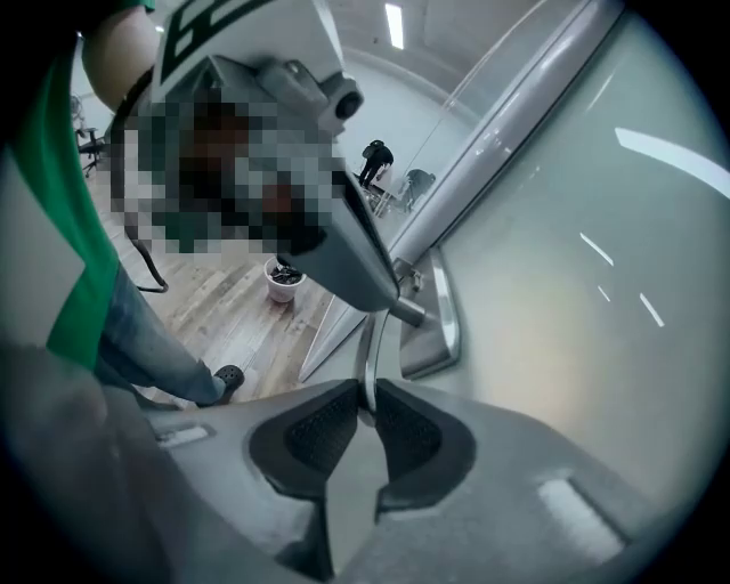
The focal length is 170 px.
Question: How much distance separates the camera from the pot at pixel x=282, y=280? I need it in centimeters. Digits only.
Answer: 101.3

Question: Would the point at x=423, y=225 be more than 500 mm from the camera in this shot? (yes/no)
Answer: No.

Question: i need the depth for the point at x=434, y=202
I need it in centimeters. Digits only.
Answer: 22.0

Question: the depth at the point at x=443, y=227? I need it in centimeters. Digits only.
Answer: 22.5

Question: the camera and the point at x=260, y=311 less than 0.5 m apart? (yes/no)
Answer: No.

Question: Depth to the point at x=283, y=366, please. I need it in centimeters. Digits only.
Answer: 90.1

